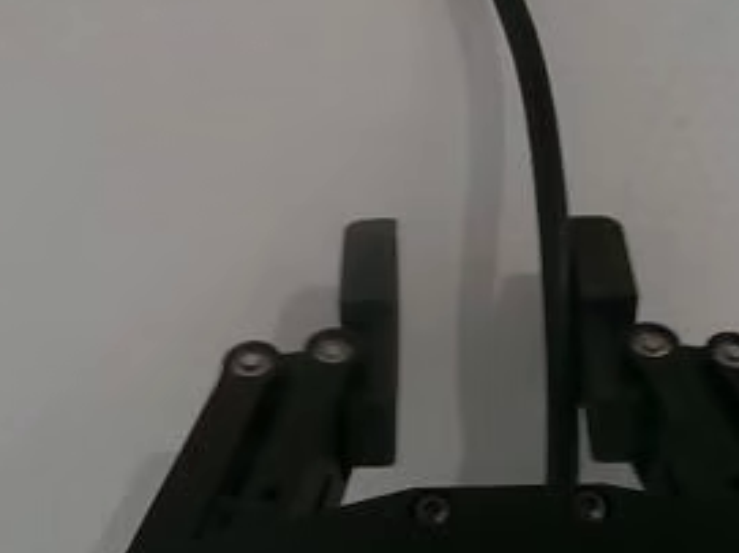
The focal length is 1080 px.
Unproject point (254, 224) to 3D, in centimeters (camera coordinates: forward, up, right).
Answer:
(20.7, 1.0, -2.2)

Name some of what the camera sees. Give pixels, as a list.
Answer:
- long thin black data cable [533, 96]

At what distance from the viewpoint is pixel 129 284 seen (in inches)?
8.25

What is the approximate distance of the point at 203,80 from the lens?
21.1cm

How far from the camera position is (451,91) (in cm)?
20.3

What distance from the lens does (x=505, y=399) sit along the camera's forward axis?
192mm

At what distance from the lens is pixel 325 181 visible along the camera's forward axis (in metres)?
0.205

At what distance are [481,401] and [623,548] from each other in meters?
0.078

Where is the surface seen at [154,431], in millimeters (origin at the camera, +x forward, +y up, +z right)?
(203, -28, -39)

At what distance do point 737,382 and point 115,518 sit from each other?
0.373 ft

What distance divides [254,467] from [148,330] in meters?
0.071

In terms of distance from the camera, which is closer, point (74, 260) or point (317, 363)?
point (317, 363)

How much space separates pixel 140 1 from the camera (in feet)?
0.703

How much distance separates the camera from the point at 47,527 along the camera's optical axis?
0.202m

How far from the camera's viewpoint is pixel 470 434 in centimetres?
19.2

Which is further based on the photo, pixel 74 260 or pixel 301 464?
pixel 74 260

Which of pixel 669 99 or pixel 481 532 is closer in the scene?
pixel 481 532
